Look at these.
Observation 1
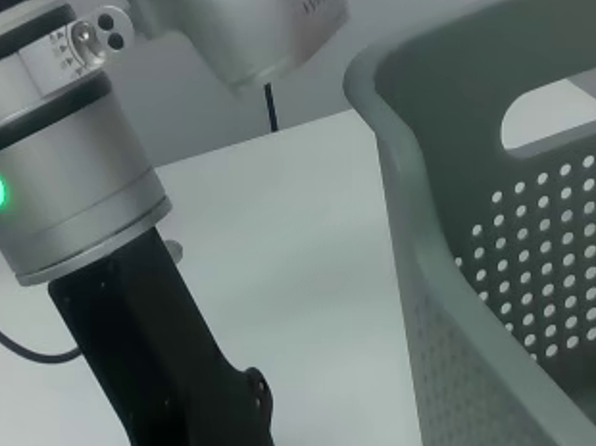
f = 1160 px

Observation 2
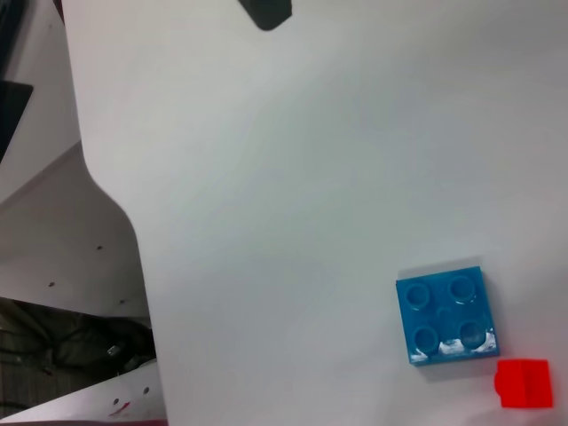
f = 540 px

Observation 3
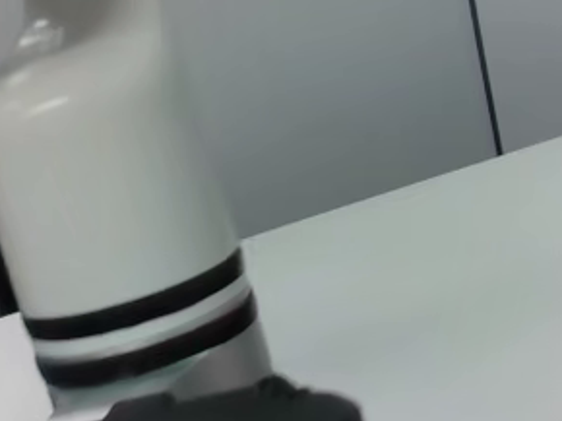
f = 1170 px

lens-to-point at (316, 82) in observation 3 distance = 87.9 centimeters
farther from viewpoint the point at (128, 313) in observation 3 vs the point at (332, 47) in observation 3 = the point at (332, 47) in observation 3
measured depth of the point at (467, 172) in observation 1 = 43.1 centimeters
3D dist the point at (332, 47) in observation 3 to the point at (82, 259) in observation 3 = 57.4 centimeters
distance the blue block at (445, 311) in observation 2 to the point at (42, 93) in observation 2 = 62.2 centimeters
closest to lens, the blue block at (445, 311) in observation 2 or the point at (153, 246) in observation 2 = the blue block at (445, 311) in observation 2
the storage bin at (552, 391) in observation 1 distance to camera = 29.0 centimeters
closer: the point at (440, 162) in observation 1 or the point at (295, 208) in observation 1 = the point at (440, 162) in observation 1
